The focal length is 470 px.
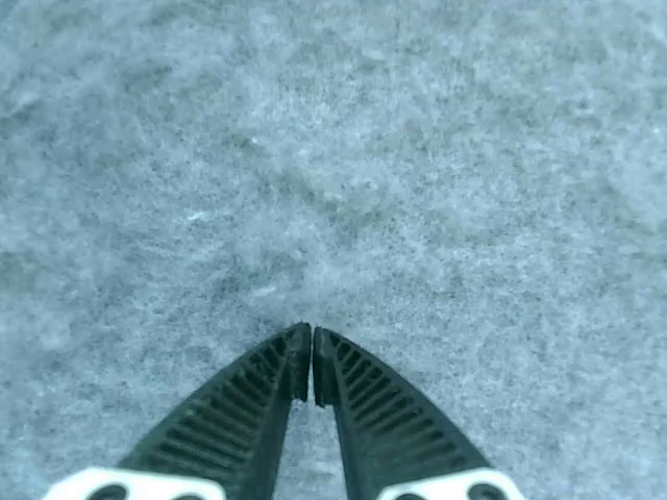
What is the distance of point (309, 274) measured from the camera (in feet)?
0.449

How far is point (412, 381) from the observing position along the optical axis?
0.433ft

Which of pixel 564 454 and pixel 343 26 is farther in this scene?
pixel 343 26

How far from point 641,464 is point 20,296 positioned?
182mm

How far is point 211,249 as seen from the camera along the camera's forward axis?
0.455ft

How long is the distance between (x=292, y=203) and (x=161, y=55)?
6.4 cm

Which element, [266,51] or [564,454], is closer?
[564,454]

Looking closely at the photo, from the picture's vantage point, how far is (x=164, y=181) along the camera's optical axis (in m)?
0.142

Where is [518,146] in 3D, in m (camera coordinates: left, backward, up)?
(-0.052, -0.141, 0.031)

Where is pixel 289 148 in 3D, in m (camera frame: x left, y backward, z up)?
(0.017, -0.143, 0.031)

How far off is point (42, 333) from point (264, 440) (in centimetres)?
8.8

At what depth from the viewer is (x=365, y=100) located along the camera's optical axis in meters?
0.145

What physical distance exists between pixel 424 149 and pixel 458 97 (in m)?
0.020

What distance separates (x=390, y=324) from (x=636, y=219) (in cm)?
7.8

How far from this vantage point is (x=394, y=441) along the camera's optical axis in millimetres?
87

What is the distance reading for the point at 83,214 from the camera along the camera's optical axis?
0.142 metres

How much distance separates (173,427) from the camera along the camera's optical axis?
0.284ft

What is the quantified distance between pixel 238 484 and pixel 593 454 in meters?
0.100

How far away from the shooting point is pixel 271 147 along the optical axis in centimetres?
14.3

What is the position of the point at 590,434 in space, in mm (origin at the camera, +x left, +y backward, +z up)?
(-67, -128, -50)
